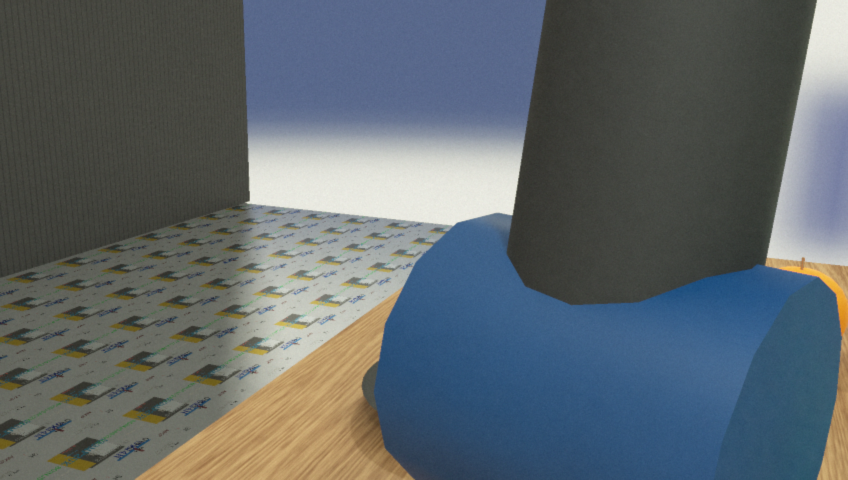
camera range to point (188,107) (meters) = 5.024
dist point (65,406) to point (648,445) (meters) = 2.730
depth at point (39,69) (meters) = 3.949
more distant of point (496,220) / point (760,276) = point (496,220)
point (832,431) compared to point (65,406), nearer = point (832,431)
